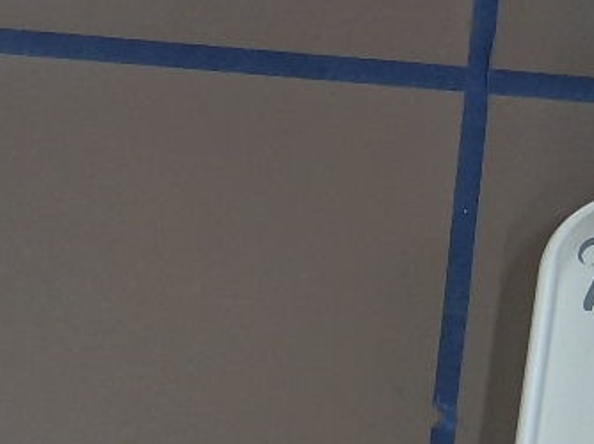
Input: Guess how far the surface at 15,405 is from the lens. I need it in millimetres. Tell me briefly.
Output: Around 332 mm.
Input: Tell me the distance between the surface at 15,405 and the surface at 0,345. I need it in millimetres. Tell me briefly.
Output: roughly 26 mm
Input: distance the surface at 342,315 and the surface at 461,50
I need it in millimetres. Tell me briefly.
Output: Best guess: 115 mm.
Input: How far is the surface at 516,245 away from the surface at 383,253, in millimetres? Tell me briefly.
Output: Best guess: 54 mm.
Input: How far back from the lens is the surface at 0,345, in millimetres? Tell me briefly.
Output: Somewhere near 332 mm.
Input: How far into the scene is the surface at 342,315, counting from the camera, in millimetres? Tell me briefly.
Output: Estimated at 335 mm.
